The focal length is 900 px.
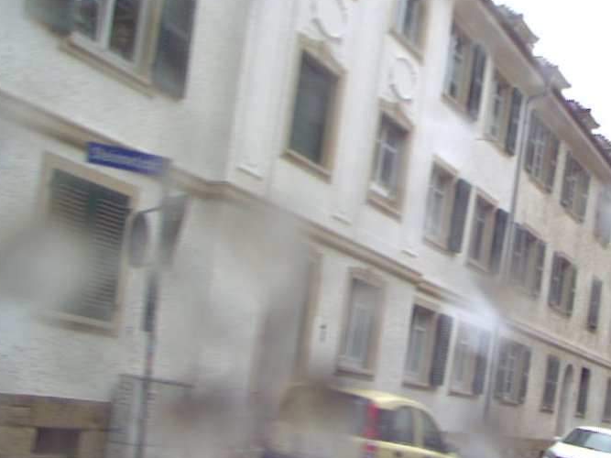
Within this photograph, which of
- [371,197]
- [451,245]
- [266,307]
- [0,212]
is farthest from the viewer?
[451,245]

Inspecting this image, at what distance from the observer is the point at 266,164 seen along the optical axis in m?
13.7

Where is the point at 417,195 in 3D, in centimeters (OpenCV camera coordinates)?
(223, -64, 1799)

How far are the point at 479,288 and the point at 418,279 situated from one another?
165 inches

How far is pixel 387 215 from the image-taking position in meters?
16.8

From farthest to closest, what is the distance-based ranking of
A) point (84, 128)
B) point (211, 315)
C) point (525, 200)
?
point (525, 200) > point (211, 315) > point (84, 128)

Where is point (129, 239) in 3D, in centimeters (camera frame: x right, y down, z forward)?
(-217, 15, 1181)

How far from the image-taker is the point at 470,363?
21.7 m

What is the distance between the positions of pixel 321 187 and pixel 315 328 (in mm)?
2196

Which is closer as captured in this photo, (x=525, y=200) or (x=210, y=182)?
(x=210, y=182)

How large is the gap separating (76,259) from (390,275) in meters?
7.45

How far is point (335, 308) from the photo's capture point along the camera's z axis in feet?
50.8

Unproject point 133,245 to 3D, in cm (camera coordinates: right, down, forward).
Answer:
(-182, 20, 1012)

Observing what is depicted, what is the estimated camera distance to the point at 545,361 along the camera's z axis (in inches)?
1036

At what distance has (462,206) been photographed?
20.2 m

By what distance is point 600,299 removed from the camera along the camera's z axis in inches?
1198

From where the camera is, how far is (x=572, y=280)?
92.0ft

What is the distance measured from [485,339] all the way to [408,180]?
6053mm

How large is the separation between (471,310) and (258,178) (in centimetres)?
927

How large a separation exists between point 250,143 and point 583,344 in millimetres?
19761

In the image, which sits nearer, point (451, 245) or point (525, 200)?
point (451, 245)

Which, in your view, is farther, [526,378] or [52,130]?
[526,378]

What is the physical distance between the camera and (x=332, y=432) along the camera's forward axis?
9921mm
